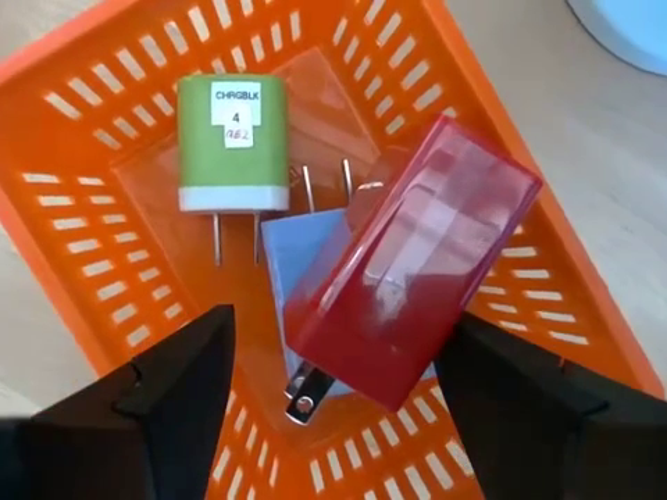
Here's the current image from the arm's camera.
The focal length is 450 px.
Query: If the green charger drifted to the left in the image and the red translucent block @ column 409, row 264 didn't move, would the two get closer horizontally?
Result: no
Query: Which way would a fan aimed from the red translucent block @ column 409, row 264 at the green charger push the air, right or left as seen by the camera?
Result: left
Query: Plotting raw top-origin pixel (x, y) centers on a standard y-up chart, which point sits nearer the chart's bottom, the green charger or the red translucent block @ column 409, row 264?
Result: the green charger
Query: Nudging the orange bin @ column 21, row 97 so it sits nearer the image's vertical centre line means moving it which way, right or left?
Result: right
Query: To get rid of the part of the orange bin @ column 21, row 97 with a single half-width crop, which side should I cut away, left or right?
Result: left
